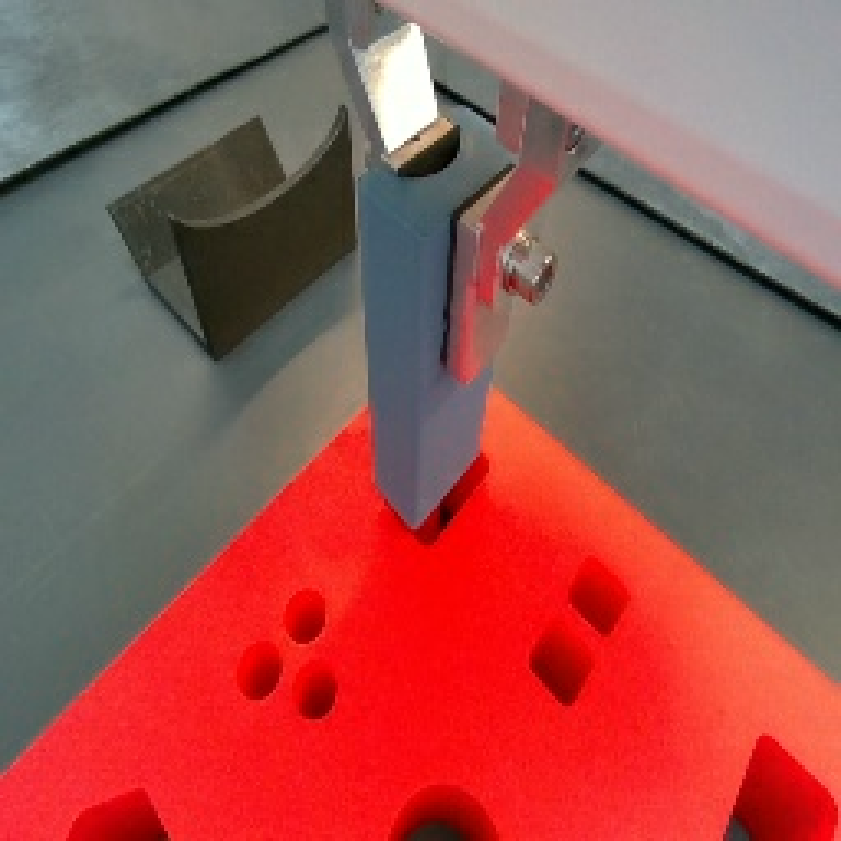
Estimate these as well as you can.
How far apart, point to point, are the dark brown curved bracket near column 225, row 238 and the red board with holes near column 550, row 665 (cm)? 22.6cm
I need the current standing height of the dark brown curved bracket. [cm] 6.7cm
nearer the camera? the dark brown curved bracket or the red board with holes the red board with holes
